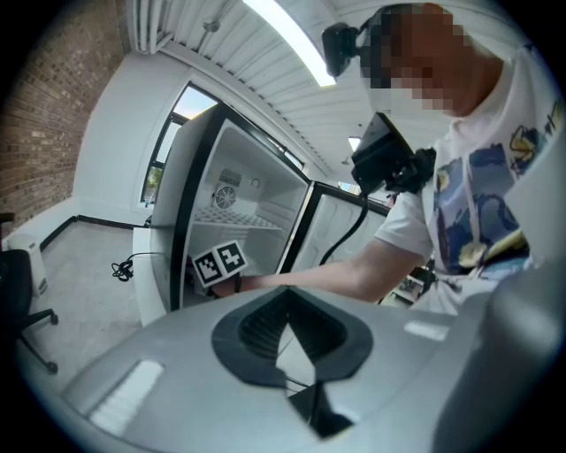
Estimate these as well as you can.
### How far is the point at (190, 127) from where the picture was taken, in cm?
The depth is 21.1 cm.

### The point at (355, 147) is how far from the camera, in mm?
About 1862 mm from the camera.

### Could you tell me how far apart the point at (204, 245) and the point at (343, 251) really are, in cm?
I get 49.5 cm.

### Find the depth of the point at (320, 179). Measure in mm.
That's 3990 mm.

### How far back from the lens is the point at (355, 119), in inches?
Looks like 63.7 in.

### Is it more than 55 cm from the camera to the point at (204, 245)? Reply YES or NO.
NO

